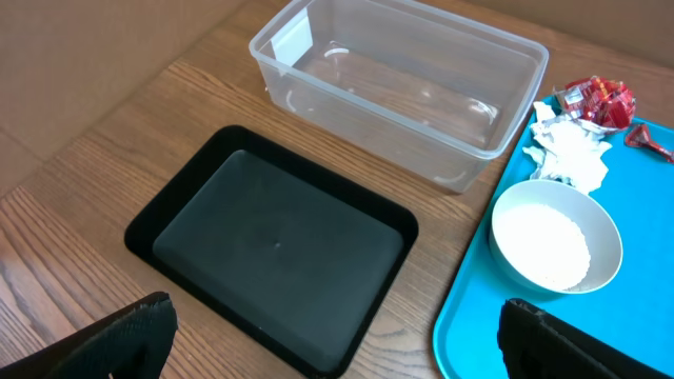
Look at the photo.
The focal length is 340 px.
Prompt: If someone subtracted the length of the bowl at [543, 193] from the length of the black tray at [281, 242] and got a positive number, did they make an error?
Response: no

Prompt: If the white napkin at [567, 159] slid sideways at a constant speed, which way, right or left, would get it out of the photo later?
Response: left

